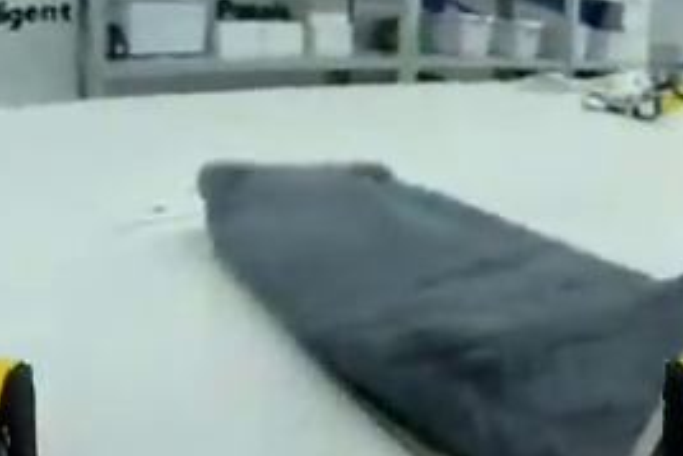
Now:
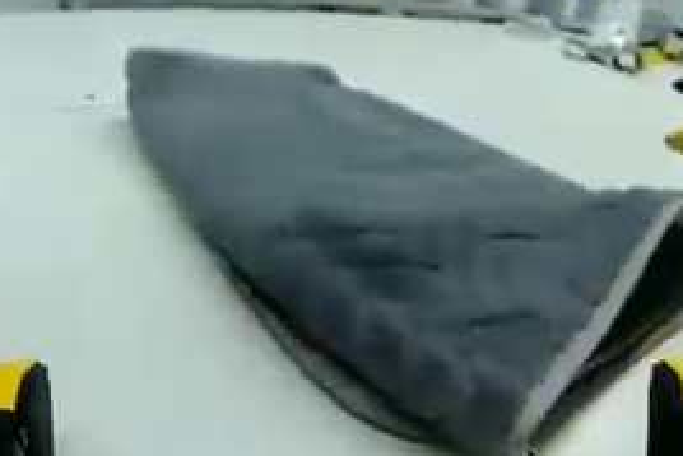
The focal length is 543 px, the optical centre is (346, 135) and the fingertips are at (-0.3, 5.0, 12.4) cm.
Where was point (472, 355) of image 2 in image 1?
[574, 443]
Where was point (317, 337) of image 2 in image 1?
[444, 441]
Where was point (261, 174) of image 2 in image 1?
[348, 292]
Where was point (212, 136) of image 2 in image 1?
[294, 253]
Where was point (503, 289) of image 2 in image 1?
[587, 385]
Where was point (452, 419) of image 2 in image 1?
out of view
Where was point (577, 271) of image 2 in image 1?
[645, 360]
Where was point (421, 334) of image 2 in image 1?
[529, 430]
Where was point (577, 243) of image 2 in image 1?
[642, 336]
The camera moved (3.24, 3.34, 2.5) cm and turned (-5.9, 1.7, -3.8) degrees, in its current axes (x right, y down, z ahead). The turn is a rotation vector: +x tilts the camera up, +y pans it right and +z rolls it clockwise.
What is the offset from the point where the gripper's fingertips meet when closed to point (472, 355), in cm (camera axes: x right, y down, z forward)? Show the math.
Same point in image 1: (574, 443)
Lens distortion: too large to triangulate
Depth ≈ 14.3 cm
Right of the camera ≈ 3.6 cm
Down from the camera ≈ 6.3 cm
From the fingertips = (right, down, depth) − fingertips = (3.6, 6.3, 14.3) − (-0.3, 5.0, 12.4) = (3.9, 1.3, 1.9) cm
Between the fingers? no
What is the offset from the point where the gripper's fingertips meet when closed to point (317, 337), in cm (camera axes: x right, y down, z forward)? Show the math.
Same point in image 1: (444, 441)
Lens distortion: too large to triangulate
Depth ≈ 16.7 cm
Right of the camera ≈ -0.9 cm
Down from the camera ≈ 6.5 cm
From the fingertips = (right, down, depth) − fingertips = (-0.9, 6.5, 16.7) − (-0.3, 5.0, 12.4) = (-0.6, 1.5, 4.3) cm
Between the fingers? no
